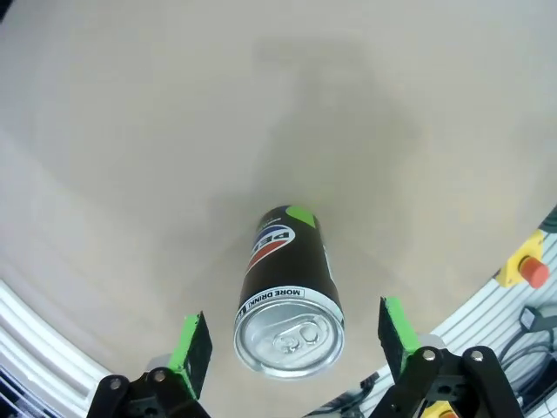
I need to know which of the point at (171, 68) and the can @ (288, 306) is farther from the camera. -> point at (171, 68)
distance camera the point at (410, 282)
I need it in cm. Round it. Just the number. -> 29
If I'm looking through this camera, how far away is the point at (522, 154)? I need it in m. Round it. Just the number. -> 0.24
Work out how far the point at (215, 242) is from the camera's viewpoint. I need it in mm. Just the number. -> 276
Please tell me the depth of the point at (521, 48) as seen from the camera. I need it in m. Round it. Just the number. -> 0.20
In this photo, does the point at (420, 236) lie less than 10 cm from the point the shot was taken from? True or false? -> false
